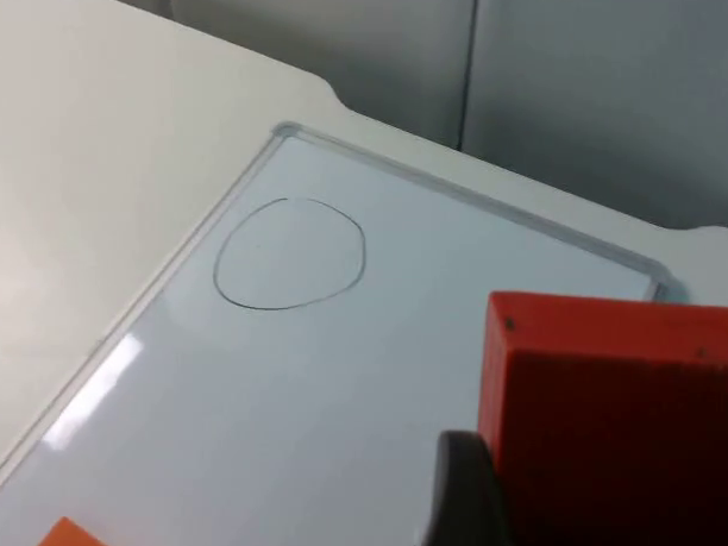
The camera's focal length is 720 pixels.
- orange cube in frame: Yes
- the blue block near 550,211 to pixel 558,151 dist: Not visible
- pixel 512,276–pixel 667,156 distance: 19.8 cm
- pixel 188,83 distance from pixel 365,220: 27.6 cm
- camera range to the whiteboard near 376,376: 57.1 cm
